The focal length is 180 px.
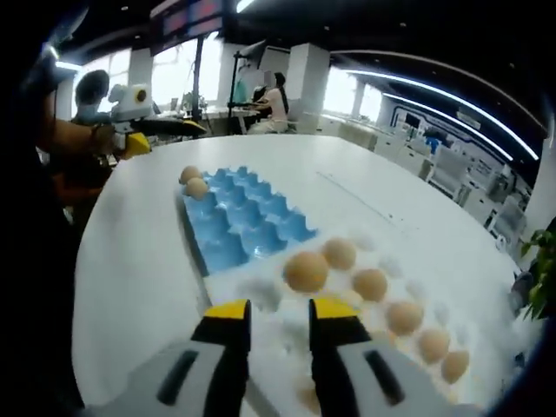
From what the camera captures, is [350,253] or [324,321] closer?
[324,321]

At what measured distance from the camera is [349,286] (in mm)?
161

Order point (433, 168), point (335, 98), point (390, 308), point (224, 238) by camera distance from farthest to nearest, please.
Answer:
point (335, 98), point (433, 168), point (224, 238), point (390, 308)

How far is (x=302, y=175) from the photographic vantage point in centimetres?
44.1

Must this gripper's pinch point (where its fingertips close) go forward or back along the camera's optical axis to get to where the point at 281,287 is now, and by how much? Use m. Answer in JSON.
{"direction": "forward", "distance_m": 0.027}

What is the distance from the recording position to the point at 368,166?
2.053 ft

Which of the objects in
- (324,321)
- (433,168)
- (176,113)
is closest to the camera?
(324,321)

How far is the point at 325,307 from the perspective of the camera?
0.095 m

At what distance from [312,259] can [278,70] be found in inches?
207.55

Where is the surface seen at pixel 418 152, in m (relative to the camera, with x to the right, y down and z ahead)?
(1.816, -0.821, 1.800)

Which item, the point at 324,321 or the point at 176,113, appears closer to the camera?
the point at 324,321

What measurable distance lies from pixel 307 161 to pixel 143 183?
0.463 m

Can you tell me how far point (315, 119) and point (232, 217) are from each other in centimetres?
378.7

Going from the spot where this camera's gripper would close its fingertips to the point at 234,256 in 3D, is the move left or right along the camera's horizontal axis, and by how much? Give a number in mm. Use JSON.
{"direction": "left", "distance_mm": 62}

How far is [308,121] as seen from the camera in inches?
134.66

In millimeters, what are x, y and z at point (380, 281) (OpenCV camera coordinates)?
(97, 65, 151)

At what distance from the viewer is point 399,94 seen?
4.460 m

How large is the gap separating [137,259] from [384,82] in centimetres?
708.4

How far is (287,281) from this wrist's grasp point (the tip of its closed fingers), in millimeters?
33

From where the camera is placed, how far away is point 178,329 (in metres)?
0.127

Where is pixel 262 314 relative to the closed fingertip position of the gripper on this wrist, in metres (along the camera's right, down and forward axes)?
(-0.026, 0.026, 0.004)

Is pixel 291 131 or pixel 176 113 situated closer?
pixel 176 113

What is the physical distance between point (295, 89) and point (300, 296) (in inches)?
178.25

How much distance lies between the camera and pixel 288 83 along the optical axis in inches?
142.21

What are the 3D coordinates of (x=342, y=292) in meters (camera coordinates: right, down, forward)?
(0.059, 0.073, 0.155)

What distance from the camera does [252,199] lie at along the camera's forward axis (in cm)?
25.0

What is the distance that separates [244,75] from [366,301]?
6.661ft
